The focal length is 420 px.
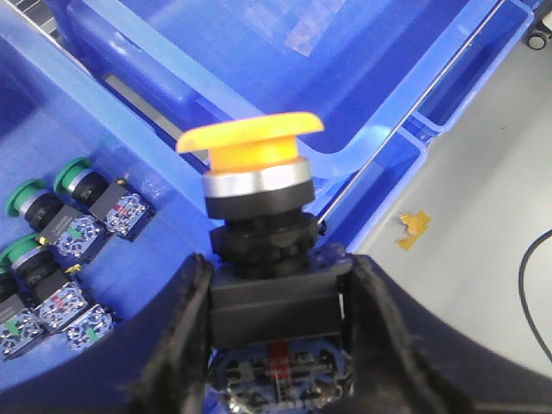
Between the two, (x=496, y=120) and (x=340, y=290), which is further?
(x=496, y=120)

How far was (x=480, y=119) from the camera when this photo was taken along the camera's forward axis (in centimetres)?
126.0

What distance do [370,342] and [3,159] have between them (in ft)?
1.303

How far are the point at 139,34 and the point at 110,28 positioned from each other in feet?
0.104

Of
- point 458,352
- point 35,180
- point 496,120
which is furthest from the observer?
point 496,120

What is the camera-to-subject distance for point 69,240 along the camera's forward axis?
339mm

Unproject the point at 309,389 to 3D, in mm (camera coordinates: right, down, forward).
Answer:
(9, 54, 113)

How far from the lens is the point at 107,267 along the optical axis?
36.1 cm

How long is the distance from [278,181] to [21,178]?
1.163 feet

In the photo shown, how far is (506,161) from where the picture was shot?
1204mm

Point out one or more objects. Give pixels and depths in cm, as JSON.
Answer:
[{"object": "yellow button", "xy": [252, 142], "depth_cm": 10.6}]

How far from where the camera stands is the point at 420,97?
267 mm

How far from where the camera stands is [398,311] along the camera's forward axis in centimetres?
8.6

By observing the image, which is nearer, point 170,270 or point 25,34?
point 25,34

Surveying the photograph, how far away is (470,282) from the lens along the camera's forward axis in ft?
3.570

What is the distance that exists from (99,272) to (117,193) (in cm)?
7.0

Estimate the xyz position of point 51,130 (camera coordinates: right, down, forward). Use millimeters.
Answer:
(-209, -53, 395)

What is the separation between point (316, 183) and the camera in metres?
0.250
